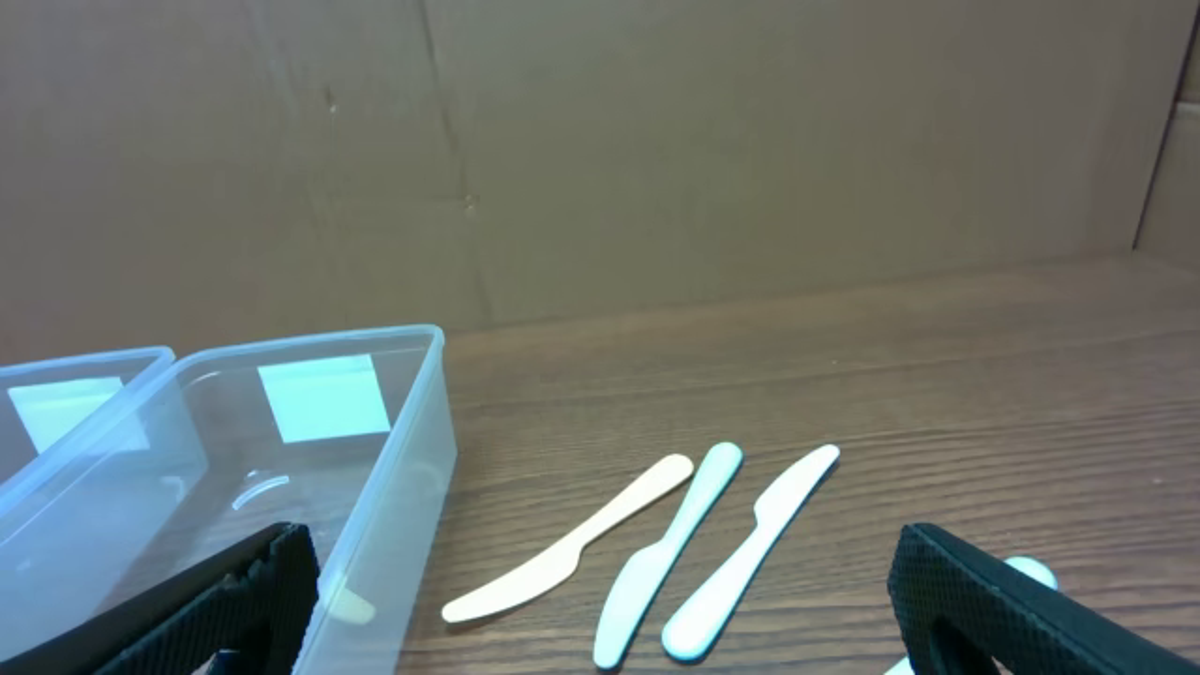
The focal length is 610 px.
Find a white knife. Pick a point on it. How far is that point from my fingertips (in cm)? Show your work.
Where the fingertips would meet: at (593, 558), depth ≈ 9.5 cm
White knife: at (544, 572), depth ≈ 33.1 cm
Forward = object depth - fingertip depth = 33.1 - 9.5 = 23.6 cm
Right of the fingertips ≈ -2.7 cm
Down from the fingertips ≈ 9.5 cm
Distance = sqrt(forward^2 + right^2 + down^2) = sqrt(23.6^2 + (-2.7)^2 + 9.5^2) = 25.6 cm
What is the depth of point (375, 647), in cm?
26.7
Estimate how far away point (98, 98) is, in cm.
53.6
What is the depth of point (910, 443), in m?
0.389
